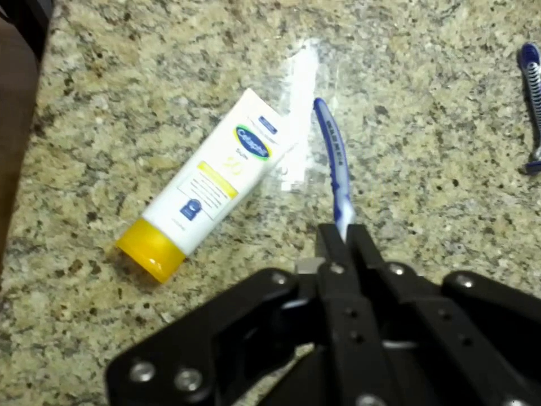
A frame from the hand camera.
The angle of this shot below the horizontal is 76°.
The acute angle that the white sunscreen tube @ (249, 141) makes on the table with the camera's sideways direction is 51°.
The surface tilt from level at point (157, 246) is 7°.
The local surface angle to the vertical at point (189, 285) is 90°.
